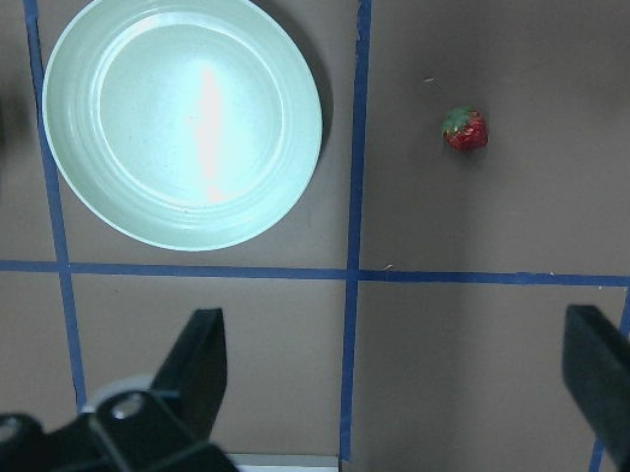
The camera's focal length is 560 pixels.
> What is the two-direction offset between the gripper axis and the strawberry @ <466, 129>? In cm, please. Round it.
Right 6 centimetres; up 2 centimetres.
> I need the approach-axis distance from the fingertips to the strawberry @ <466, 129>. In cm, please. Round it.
26 centimetres.
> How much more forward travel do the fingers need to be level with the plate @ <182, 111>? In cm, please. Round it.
27 centimetres.
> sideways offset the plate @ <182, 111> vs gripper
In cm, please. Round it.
Left 15 centimetres.
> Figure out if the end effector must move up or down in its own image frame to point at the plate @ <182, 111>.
Up.
